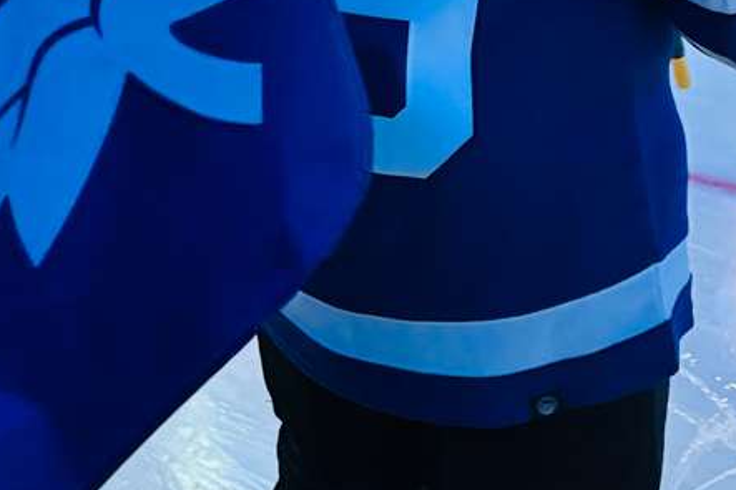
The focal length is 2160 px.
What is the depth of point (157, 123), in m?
1.310
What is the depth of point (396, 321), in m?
1.797
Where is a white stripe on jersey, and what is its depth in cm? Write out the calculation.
Location: (502, 333)
Opposite edges: (296, 328), (673, 309)
Size in pixels = sqrt((673 - 296)**2 + (328 - 309)**2) = 377 px
True size ~ 31.2 cm
Distance from the camera = focal length * true size / size in pixels = 2160 * 31.2 / 377 = 178.8 cm
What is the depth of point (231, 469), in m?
2.764
